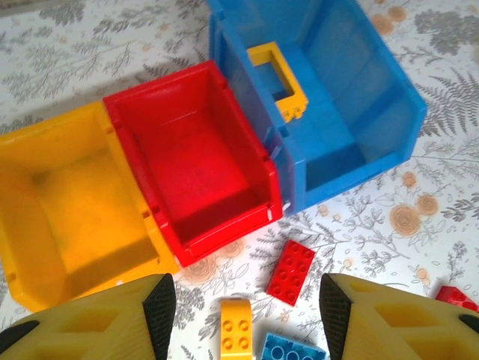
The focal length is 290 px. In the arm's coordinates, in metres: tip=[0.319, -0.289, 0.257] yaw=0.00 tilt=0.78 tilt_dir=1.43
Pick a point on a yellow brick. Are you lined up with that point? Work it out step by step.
Yellow brick: at (236, 330)
Where the gripper would land, going straight down: (216, 281)
Offset right in the picture ≈ 0.019 m
Offset up in the picture ≈ -0.047 m
Picture right, in the arm's axes = (cos(yaw), sin(yaw)) = (cos(0.00), sin(0.00)) = (1.000, 0.000)
Picture up, in the arm's axes = (-sin(yaw), cos(yaw)) = (0.000, 1.000)
Move = offset right · picture right + offset up · picture up = 0.019 · (1.000, 0.000) + (-0.047) · (0.000, 1.000) = (0.019, -0.047) m
New position = tip + move = (0.319, -0.289) + (0.019, -0.047) = (0.338, -0.336) m
Length of the move = √(0.019² + (-0.047)²) = 0.051 m
Lined up (within 0.02 m)? 0.051 ≥ 0.02, so no
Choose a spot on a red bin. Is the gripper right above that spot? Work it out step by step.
Red bin: at (198, 160)
Where the gripper would land, going straight down: (216, 281)
Offset right in the picture ≈ -0.024 m
Offset up in the picture ≈ 0.138 m
Picture right, in the arm's axes = (cos(yaw), sin(yaw)) = (cos(0.00), sin(0.00)) = (1.000, 0.000)
Picture up, in the arm's axes = (-sin(yaw), cos(yaw)) = (0.000, 1.000)
Move = offset right · picture right + offset up · picture up = -0.024 · (1.000, 0.000) + 0.138 · (0.000, 1.000) = (-0.024, 0.138) m
New position = tip + move = (0.319, -0.289) + (-0.024, 0.138) = (0.295, -0.151) m
Length of the move = √((-0.024)² + 0.138²) = 0.140 m
Lined up (within 0.02 m)? 0.140 ≥ 0.02, so no
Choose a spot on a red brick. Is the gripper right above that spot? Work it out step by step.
Red brick: at (292, 272)
Where the gripper would land, going straight down: (216, 281)
Offset right in the picture ≈ 0.079 m
Offset up in the picture ≈ 0.008 m
Picture right, in the arm's axes = (cos(yaw), sin(yaw)) = (cos(0.00), sin(0.00)) = (1.000, 0.000)
Picture up, in the arm's axes = (-sin(yaw), cos(yaw)) = (0.000, 1.000)
Move = offset right · picture right + offset up · picture up = 0.079 · (1.000, 0.000) + 0.008 · (0.000, 1.000) = (0.079, 0.008) m
New position = tip + move = (0.319, -0.289) + (0.079, 0.008) = (0.398, -0.281) m
Length of the move = √(0.079² + 0.008²) = 0.079 m
Lined up (within 0.02 m)? 0.079 ≥ 0.02, so no
